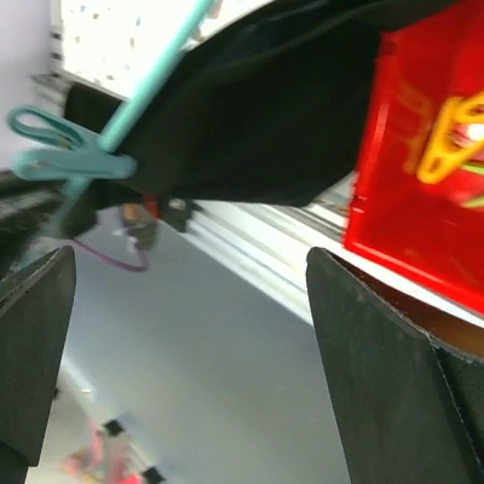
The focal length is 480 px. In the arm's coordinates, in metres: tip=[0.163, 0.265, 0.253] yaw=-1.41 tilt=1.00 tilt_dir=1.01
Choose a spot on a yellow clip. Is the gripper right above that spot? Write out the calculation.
Yellow clip: at (444, 156)
Going straight down, the gripper lands at: (474, 161)
Offset right in the picture ≈ -0.016 m
Offset up in the picture ≈ 0.002 m
Picture right, in the arm's axes = (cos(yaw), sin(yaw)) = (cos(-1.41), sin(-1.41)) = (0.160, -0.987)
Picture up, in the arm's axes = (-sin(yaw), cos(yaw)) = (0.987, 0.160)
Move = offset right × picture right + offset up × picture up = -0.016 × (0.160, -0.987) + 0.002 × (0.987, 0.160) = (-0.001, 0.016) m
Goal = tip + move = (0.163, 0.265) + (-0.001, 0.016) = (0.162, 0.281) m
Distance to move = √((-0.001)² + 0.016²) = 0.016 m
Lined up (within 0.02 m)? 0.016 < 0.02, so yes
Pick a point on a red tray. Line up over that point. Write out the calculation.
Red tray: at (409, 224)
Going straight down, the gripper lands at: (474, 161)
Offset right in the picture ≈ -0.025 m
Offset up in the picture ≈ -0.043 m
Picture right, in the arm's axes = (cos(yaw), sin(yaw)) = (cos(-1.41), sin(-1.41)) = (0.160, -0.987)
Picture up, in the arm's axes = (-sin(yaw), cos(yaw)) = (0.987, 0.160)
Move = offset right × picture right + offset up × picture up = -0.025 × (0.160, -0.987) + (-0.043) × (0.987, 0.160) = (-0.046, 0.018) m
Goal = tip + move = (0.163, 0.265) + (-0.046, 0.018) = (0.117, 0.283) m
Distance to move = √((-0.046)² + 0.018²) = 0.049 m
Already lined up (within 0.02 m)? 0.049 ≥ 0.02, so no
